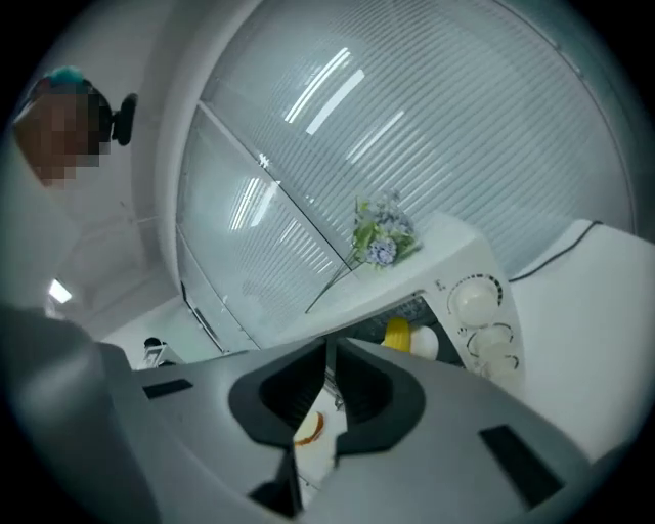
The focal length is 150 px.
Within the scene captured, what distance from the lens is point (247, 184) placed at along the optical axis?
1.914 feet

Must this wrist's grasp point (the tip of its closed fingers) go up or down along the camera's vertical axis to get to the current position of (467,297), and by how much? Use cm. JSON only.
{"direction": "up", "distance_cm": 2.1}

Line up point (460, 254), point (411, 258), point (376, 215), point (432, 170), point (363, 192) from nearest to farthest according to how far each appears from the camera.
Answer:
point (460, 254) → point (411, 258) → point (376, 215) → point (432, 170) → point (363, 192)

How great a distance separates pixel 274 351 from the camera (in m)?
0.077

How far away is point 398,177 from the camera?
0.355m

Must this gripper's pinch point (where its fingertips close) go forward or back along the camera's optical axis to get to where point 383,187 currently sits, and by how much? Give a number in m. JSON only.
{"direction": "forward", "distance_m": 0.275}

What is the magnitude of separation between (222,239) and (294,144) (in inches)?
27.45

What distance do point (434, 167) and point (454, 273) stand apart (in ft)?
1.125

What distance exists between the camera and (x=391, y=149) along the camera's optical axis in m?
0.334

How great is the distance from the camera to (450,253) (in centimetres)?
11.3

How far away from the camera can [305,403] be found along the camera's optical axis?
0.076 m

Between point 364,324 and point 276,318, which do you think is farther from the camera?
point 276,318

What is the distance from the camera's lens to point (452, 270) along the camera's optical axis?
0.379 feet

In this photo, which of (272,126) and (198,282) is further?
(198,282)

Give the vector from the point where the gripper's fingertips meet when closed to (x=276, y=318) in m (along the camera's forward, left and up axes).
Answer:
(0.721, 0.290, -0.274)

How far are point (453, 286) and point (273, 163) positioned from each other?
624 millimetres

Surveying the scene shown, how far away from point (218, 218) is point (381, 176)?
34.43 inches

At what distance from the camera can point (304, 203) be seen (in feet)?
1.645

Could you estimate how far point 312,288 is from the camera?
61.8 centimetres

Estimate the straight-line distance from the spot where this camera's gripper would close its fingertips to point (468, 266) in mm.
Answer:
137

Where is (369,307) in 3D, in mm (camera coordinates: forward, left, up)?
(173, -48, -54)

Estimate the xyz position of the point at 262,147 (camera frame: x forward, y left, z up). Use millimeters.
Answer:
(488, 255, 437)

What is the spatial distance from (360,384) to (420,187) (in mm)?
429

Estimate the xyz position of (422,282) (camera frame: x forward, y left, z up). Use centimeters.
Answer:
(13.4, -8.9, -2.1)

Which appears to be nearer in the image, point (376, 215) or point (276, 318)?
point (376, 215)

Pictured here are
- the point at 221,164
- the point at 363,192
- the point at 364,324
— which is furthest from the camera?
the point at 221,164

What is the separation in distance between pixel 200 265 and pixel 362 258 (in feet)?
4.933
